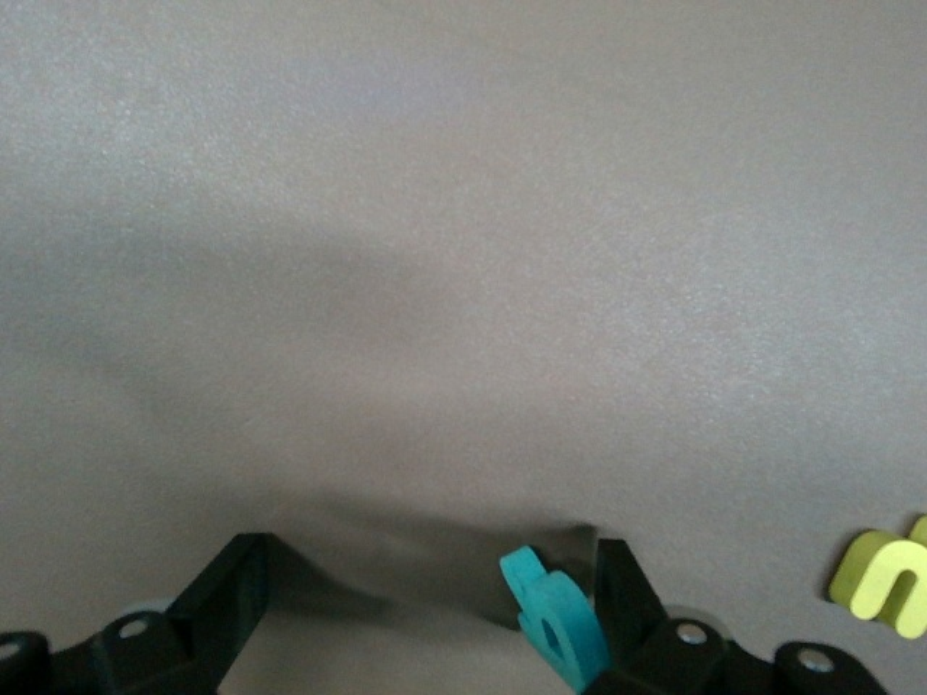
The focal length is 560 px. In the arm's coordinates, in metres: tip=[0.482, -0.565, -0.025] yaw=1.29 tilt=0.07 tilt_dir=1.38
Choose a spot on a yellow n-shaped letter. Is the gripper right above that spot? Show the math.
Yellow n-shaped letter: pixel (879, 579)
Where the gripper would land: (432, 565)
Error right in the picture ≈ 0.118 m
Error up in the picture ≈ 0.002 m
Picture right, in the arm's axes = (cos(yaw), sin(yaw)) = (cos(1.29), sin(1.29)) = (0.277, 0.961)
Picture up, in the arm's axes = (-sin(yaw), cos(yaw)) = (-0.961, 0.277)
Move = error right · picture right + error up · picture up = 0.118 · (0.277, 0.961) + 0.002 · (-0.961, 0.277) = (0.031, 0.114) m
New position = tip + move = (0.482, -0.565) + (0.031, 0.114) = (0.513, -0.451) m
Distance to move = √(0.031² + 0.114²) = 0.118 m
Lined up (within 0.02 m)? 0.118 ≥ 0.02, so no
